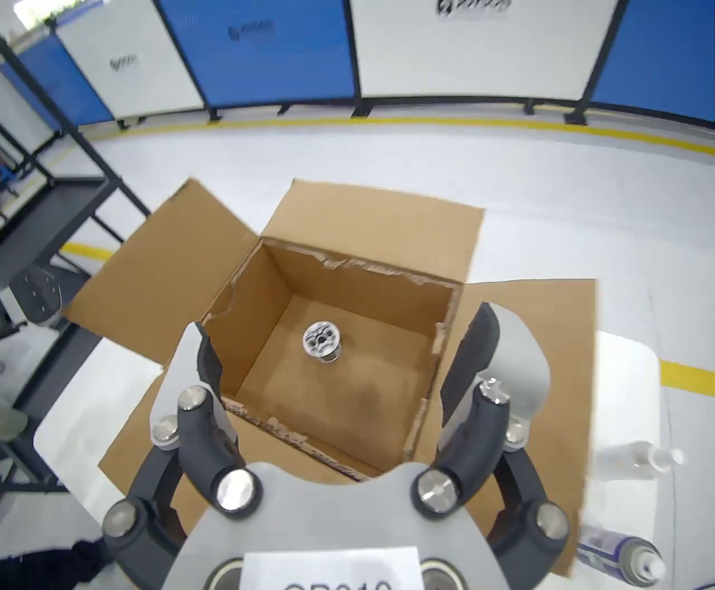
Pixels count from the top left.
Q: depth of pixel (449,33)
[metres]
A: 1.497
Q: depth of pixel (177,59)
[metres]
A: 2.054
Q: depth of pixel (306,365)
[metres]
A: 0.453
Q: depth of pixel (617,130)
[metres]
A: 1.506
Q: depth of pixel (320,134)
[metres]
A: 1.992
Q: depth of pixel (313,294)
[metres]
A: 0.496
